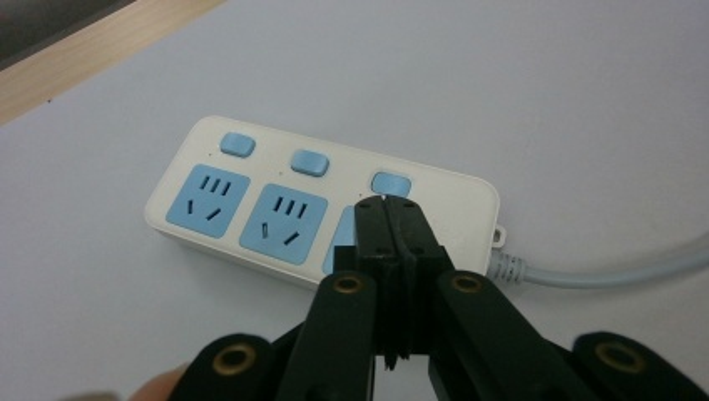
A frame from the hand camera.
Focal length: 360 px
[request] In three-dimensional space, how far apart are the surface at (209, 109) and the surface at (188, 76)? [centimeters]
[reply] 3.9 cm.
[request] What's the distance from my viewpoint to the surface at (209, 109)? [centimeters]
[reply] 24.7 cm.
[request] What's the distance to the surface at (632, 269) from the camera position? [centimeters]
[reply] 17.6 cm.
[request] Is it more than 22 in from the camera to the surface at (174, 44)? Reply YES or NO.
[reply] NO.
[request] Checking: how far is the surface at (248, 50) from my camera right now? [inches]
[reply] 10.5 in.
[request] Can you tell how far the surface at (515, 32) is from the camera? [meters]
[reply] 0.251 m.
